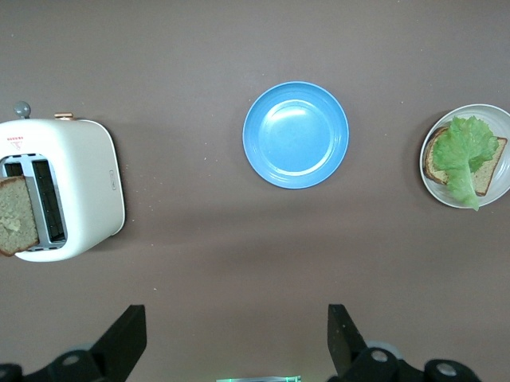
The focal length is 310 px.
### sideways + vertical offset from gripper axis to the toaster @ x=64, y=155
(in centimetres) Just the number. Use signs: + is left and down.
[27.8, -9.4]

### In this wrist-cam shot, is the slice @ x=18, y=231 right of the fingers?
Nope

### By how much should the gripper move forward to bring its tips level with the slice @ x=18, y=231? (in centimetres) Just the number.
28.0

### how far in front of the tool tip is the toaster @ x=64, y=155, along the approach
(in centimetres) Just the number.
30.2

